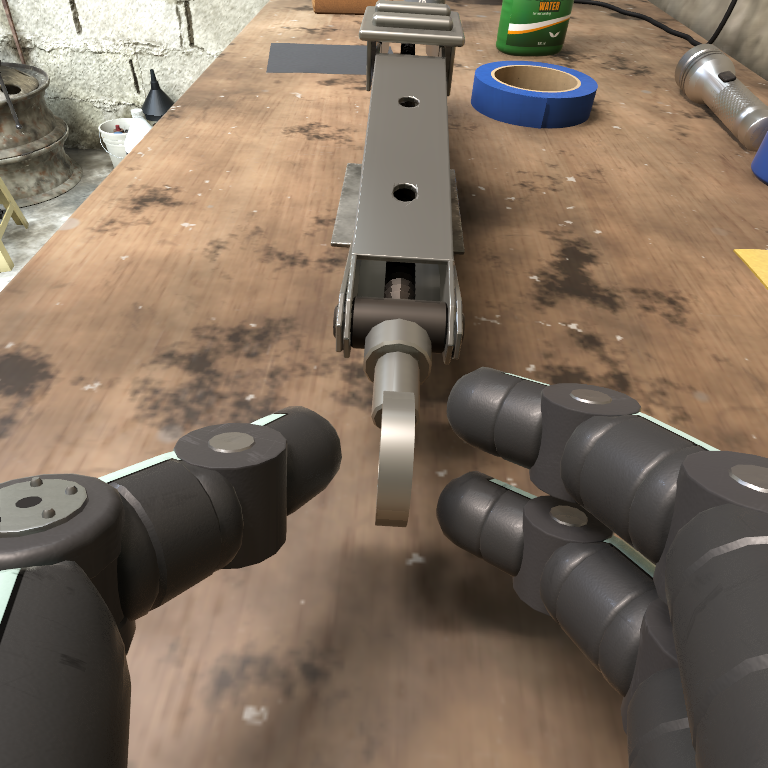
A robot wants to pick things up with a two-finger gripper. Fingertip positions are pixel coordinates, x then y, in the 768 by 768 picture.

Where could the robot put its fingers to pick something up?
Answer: [[337, 493], [447, 498]]

